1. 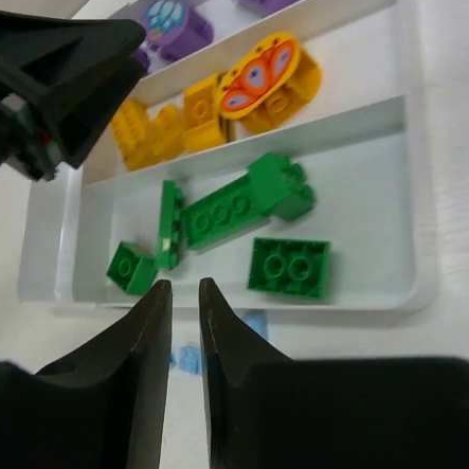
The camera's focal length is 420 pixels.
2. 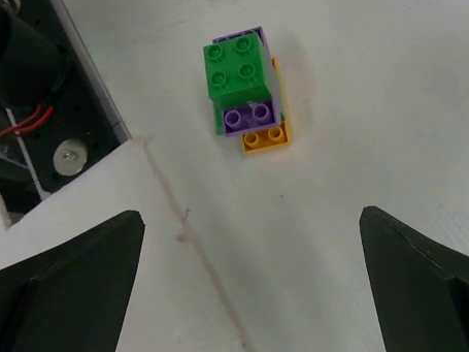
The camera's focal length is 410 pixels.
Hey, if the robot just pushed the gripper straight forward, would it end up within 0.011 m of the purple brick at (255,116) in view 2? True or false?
False.

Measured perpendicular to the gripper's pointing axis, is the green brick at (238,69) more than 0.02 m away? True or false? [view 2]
False.

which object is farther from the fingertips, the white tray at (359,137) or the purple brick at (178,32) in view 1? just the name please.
purple brick

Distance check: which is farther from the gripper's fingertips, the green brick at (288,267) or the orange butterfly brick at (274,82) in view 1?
orange butterfly brick

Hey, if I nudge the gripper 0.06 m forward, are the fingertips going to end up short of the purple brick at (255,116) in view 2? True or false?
True.

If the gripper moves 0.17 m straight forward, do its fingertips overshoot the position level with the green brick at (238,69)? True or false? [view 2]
True.

